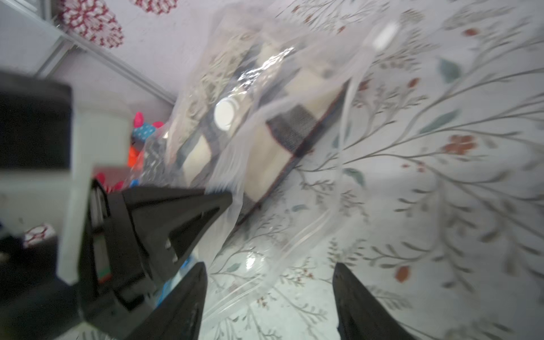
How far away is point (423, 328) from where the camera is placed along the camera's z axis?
0.111m

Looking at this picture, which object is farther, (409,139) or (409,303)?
(409,139)

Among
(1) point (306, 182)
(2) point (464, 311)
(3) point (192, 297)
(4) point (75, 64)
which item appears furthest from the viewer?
(4) point (75, 64)

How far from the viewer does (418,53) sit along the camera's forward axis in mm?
176

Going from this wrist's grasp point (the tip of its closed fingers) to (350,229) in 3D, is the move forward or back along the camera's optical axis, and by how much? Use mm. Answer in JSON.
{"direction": "forward", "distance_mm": 66}

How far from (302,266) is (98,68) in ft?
2.980

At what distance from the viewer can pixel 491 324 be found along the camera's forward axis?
9.6 cm

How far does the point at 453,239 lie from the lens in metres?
0.116

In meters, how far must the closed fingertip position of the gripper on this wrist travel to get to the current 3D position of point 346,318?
0.037

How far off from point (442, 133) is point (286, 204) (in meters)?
0.150

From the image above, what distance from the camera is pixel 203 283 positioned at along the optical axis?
0.306 feet

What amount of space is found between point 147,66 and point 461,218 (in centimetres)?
86.7

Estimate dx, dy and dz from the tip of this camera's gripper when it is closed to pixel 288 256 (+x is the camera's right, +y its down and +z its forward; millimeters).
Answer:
(19, 34, 99)

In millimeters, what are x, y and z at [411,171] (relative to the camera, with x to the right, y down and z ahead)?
(108, 3, 144)

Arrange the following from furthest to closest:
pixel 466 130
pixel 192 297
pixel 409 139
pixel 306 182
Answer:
pixel 306 182 > pixel 409 139 > pixel 466 130 > pixel 192 297

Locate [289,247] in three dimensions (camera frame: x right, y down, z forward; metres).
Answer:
(0.021, 0.078, 0.198)

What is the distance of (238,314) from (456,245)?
207 millimetres

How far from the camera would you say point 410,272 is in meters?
0.125

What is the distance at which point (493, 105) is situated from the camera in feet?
0.414

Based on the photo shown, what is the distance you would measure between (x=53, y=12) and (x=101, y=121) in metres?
0.822

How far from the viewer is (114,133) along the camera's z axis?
8.7cm

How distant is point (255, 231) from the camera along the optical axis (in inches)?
9.56

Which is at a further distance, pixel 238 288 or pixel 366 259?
pixel 238 288

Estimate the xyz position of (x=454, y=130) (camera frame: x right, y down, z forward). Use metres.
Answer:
(0.132, -0.025, 0.136)

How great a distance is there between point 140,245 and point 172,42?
2.153 feet

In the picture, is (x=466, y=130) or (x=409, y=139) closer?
(x=466, y=130)

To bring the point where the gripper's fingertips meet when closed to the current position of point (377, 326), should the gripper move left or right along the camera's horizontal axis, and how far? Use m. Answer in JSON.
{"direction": "right", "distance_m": 0.033}
